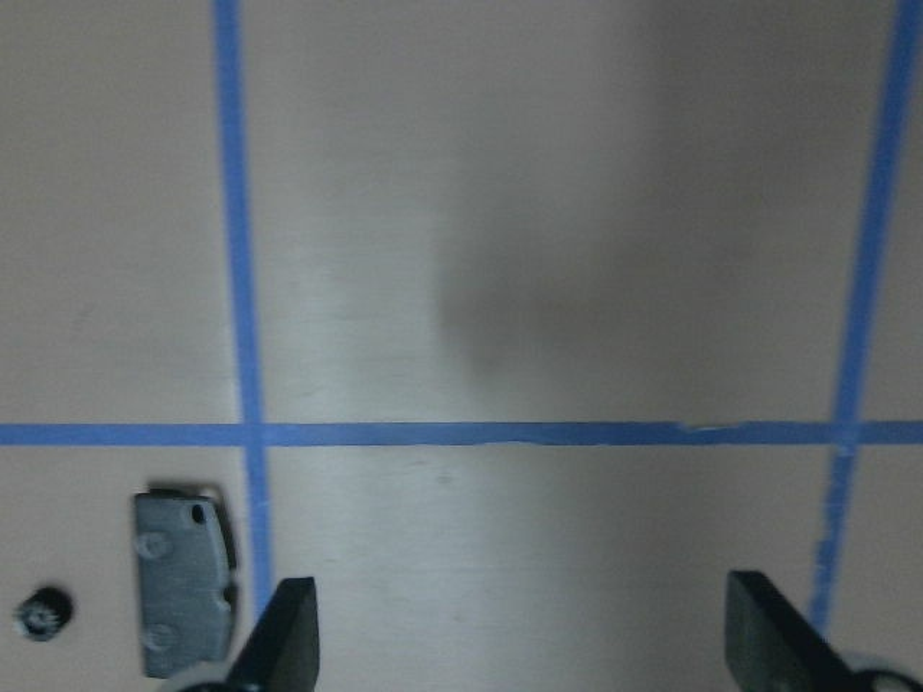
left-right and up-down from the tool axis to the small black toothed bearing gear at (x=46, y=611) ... left by 20.3 centimetres, down by 7.8 centimetres
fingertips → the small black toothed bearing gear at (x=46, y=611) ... 25.5 centimetres
